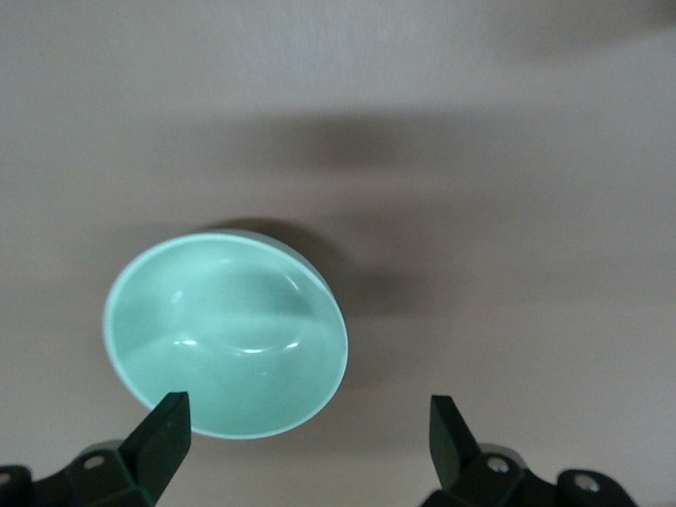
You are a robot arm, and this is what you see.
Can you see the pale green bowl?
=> yes
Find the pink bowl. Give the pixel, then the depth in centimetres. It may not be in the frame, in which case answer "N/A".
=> N/A
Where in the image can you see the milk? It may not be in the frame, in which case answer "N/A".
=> N/A
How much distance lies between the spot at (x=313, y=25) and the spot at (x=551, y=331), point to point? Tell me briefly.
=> Estimated: 25.2 cm.
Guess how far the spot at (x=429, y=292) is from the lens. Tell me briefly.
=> About 27.7 cm.
